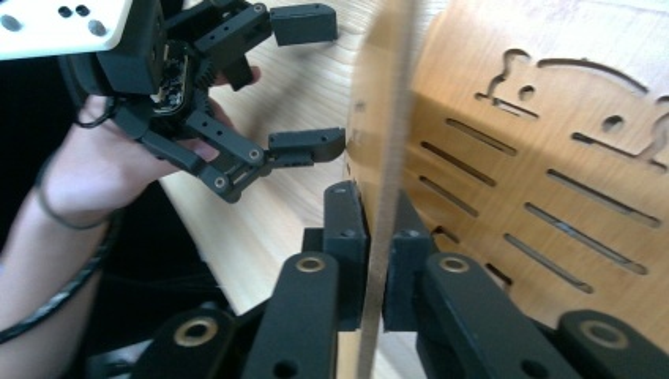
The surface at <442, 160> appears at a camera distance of 16.0 cm.
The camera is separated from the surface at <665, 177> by 10.6 cm.
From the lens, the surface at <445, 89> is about 15.9 cm away.
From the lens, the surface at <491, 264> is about 14.3 cm away.
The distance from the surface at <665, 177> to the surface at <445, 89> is 8.5 cm.
